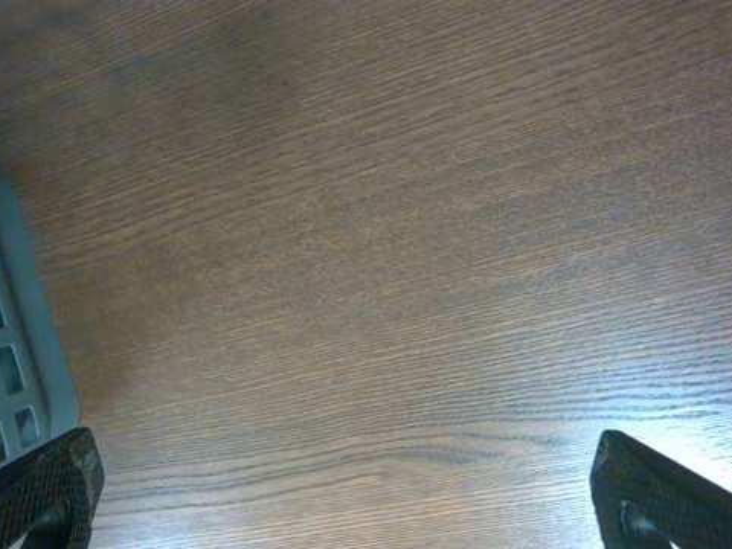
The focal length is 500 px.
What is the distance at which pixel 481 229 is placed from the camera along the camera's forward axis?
0.26 m

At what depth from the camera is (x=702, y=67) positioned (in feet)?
0.79

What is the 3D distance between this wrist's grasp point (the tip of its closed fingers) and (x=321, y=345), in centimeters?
19.0

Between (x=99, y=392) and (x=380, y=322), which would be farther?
(x=99, y=392)

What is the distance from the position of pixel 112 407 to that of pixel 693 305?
338 millimetres

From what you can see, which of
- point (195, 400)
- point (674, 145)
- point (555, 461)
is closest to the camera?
point (674, 145)

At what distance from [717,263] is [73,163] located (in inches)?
14.25

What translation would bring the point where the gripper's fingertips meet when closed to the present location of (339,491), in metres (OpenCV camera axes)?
(-0.012, 0.093, 0.196)

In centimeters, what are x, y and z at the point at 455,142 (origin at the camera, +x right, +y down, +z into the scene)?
(4.7, -6.9, 26.2)

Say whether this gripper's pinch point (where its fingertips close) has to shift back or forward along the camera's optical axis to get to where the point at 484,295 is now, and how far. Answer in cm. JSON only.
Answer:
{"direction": "forward", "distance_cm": 17.2}

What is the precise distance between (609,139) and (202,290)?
0.24 metres

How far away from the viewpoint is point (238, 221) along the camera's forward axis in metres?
0.28

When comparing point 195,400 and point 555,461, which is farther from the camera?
point 195,400

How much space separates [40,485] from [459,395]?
227 mm

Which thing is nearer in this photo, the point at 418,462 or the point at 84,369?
the point at 418,462

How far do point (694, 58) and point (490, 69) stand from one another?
0.312 ft

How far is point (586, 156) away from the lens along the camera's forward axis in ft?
0.83

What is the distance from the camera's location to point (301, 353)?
0.938 feet

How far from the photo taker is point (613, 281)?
0.26 m

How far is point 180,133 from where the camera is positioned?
0.931 ft

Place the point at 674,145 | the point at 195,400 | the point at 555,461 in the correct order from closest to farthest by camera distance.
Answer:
the point at 674,145
the point at 555,461
the point at 195,400

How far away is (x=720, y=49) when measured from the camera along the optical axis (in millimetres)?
239

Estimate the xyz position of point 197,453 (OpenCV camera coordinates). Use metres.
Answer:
(-0.105, 0.111, 0.303)

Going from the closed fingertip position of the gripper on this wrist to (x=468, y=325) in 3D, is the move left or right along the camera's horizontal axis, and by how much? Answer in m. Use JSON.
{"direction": "right", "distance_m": 0.059}

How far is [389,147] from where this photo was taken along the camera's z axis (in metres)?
0.27

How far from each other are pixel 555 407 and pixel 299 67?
0.23 metres

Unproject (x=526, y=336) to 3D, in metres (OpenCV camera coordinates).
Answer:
(0.085, 0.033, 0.266)
